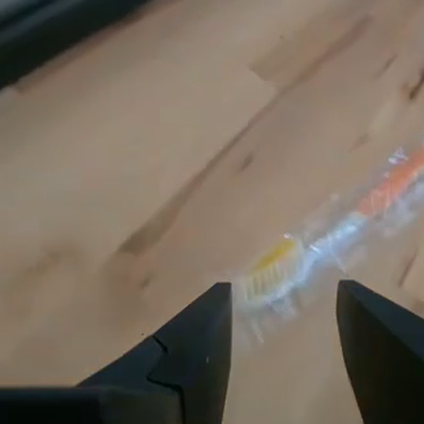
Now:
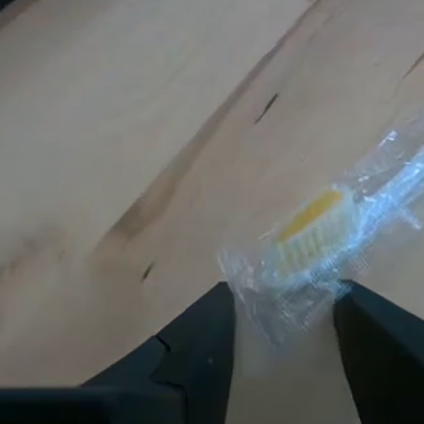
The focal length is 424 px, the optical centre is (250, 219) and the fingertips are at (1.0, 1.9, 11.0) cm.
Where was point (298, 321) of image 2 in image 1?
[263, 335]
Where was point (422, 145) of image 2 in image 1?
[352, 211]
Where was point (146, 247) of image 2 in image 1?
[148, 264]
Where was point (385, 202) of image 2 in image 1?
[324, 251]
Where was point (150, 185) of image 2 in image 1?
[152, 216]
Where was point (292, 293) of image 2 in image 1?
[258, 313]
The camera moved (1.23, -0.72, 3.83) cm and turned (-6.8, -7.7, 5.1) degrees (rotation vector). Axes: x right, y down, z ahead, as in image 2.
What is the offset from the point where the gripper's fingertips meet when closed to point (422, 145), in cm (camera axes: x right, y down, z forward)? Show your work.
Same point in image 1: (352, 211)
Lens distortion: small
With the camera's turn undone = (352, 211) rotated by (6.8, 7.7, -5.1) degrees = (413, 147)
Shift in x = 413 - 422 = -9 px, too small to triangulate
Depth by eye: about 12.4 cm
Right of the camera = (x - centre x) * depth / focal length = (422 - 250) * 12.4 / 424 = 5.0 cm
Down from the camera = (y - centre y) * depth / focal length = (145 - 219) * 12.4 / 424 = -2.2 cm
From the fingertips = (right, down, depth) - fingertips = (5.0, -2.2, 12.4) - (1.0, 1.9, 11.0) = (4.0, -4.1, 1.4) cm
Between the fingers? no
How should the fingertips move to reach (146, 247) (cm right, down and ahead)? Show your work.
Same point in image 1: (148, 264)
Lens distortion: small
With the camera's turn undone = (148, 264) rotated by (6.8, 7.7, -5.1) degrees = (209, 219)
Shift in x = 209 - 146 = 63 px
Pixels from centre = 209 - 250 = -41 px
Depth = (focal length * move right - pixels from centre * move ahead) / shift = (424 * 1.23 - (-41) * 3.83) / 63 = (521.52 - (-157.03)) / 63 = 678.55 / 63 = 10.8 cm
Right of the camera = (x - centre x) * depth / focal length = (146 - 250) * 10.8 / 424 = -2.6 cm
Down from the camera = (y - centre y) * depth / focal length = (247 - 219) * 10.8 / 424 = 0.7 cm
From the fingertips = (right, down, depth) - fingertips = (-2.6, 0.7, 10.8) - (1.0, 1.9, 11.0) = (-3.6, -1.2, -0.2) cm
Between the fingers? maybe
